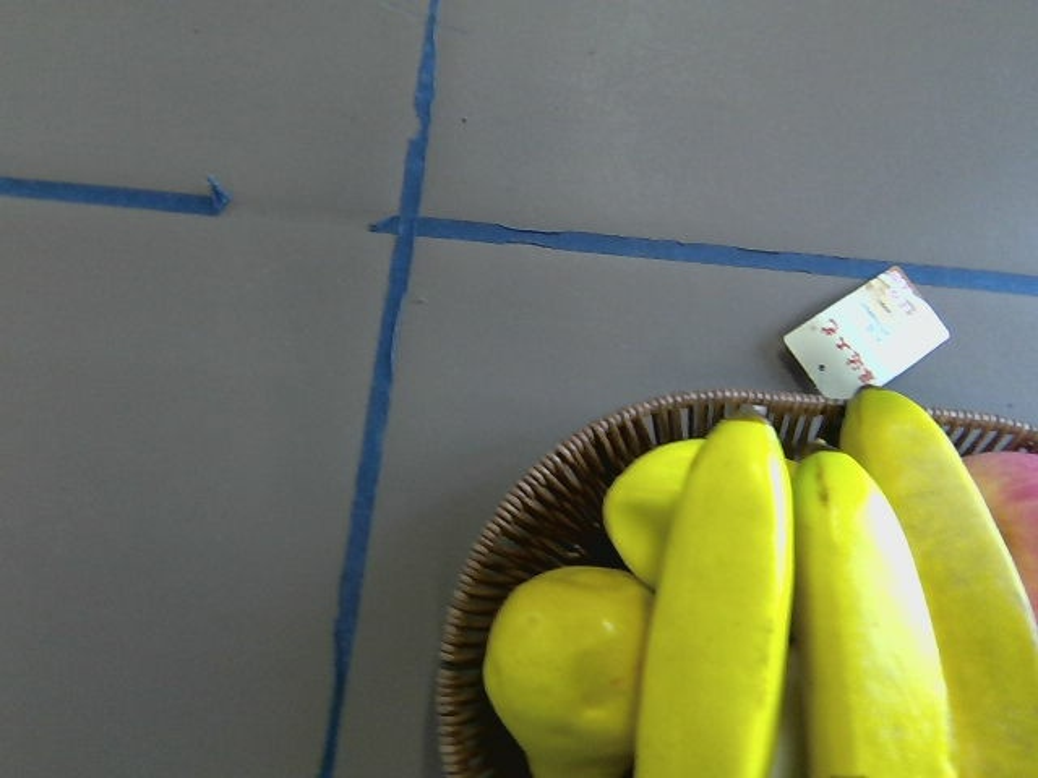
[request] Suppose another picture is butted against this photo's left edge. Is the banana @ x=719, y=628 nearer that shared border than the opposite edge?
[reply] no
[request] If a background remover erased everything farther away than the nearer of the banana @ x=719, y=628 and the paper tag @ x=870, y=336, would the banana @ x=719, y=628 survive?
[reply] yes
